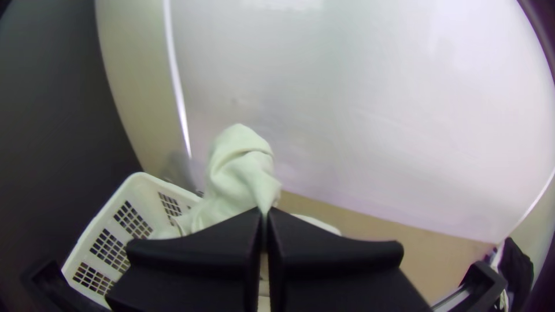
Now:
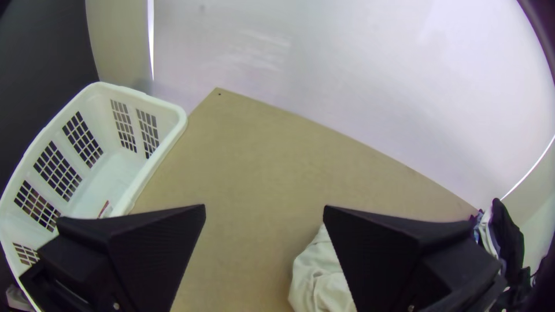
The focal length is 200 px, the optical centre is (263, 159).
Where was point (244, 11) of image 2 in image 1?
[276, 107]
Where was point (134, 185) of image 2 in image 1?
hidden
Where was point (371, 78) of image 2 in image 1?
[393, 159]
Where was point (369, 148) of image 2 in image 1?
[391, 222]
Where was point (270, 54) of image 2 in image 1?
[302, 145]
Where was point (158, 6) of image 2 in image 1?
[186, 91]
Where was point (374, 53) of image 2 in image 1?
[396, 138]
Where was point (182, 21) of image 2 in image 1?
[215, 110]
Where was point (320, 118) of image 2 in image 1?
[349, 193]
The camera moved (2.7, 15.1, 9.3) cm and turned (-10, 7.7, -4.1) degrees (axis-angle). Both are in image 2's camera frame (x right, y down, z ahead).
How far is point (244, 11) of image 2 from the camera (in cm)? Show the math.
In image 1: (276, 107)
Lens distortion: too large to triangulate
Depth by eye ≈ 42.0 cm
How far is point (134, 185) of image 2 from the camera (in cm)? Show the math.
In image 1: hidden, so can't triangulate
Depth by eye ≈ 27.9 cm
